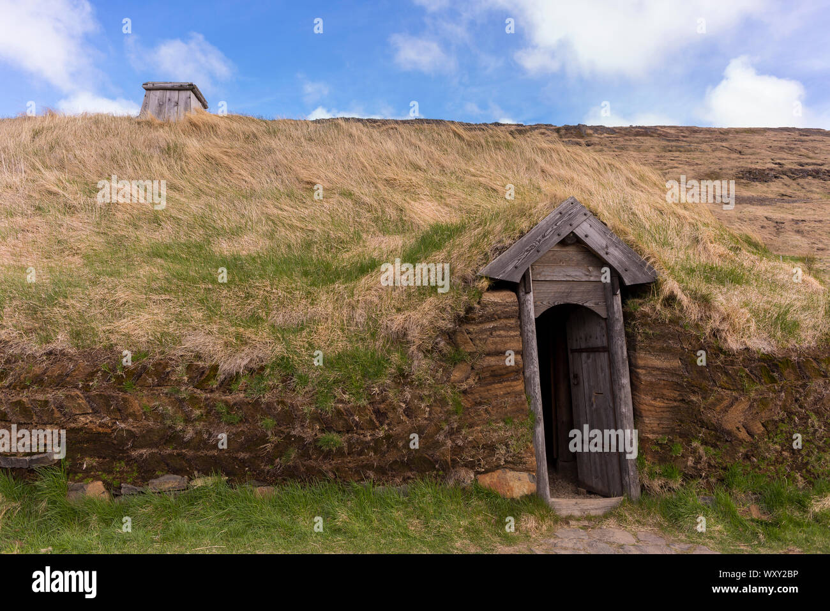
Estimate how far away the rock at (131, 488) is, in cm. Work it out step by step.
Edges: (120, 489), (145, 489)
True span ≈ 28.1 cm
Apparent span = 145 − 120 = 25 px
Focal length ≈ 500 px
Depth = focal length × true span ÷ apparent span = 500 × 28.1 ÷ 25 = 562.0 cm
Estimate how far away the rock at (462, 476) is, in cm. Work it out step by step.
Edges: (446, 478), (474, 478)
True span ≈ 33.5 cm
Apparent span = 474 − 446 = 28 px
Depth = focal length × true span ÷ apparent span = 500 × 33.5 ÷ 28 = 598.2 cm
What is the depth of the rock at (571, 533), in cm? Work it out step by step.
Edges: (554, 533), (587, 534)
True span ≈ 37.6 cm
Apparent span = √((587 − 554)² + (534 − 533)²) = 33 px
Depth = focal length × true span ÷ apparent span = 500 × 37.6 ÷ 33 = 569.7 cm
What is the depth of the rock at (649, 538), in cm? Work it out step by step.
Edges: (637, 539), (666, 540)
True span ≈ 32.1 cm
Apparent span = √((666 − 637)² + (540 − 539)²) = 29 px
Depth = focal length × true span ÷ apparent span = 500 × 32.1 ÷ 29 = 553.4 cm
